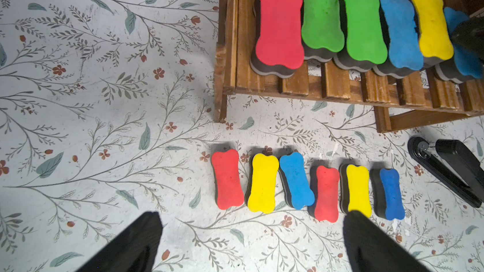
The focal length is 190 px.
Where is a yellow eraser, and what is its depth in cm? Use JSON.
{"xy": [265, 164], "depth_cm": 27.2}
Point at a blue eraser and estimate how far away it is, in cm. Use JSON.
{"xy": [300, 195], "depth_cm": 27.2}
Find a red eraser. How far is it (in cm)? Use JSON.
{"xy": [229, 195], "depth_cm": 25.3}
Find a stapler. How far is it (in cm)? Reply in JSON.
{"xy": [477, 191], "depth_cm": 31.9}
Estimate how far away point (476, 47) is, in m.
0.169
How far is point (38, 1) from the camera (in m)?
0.280
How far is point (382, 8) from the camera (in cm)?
17.8
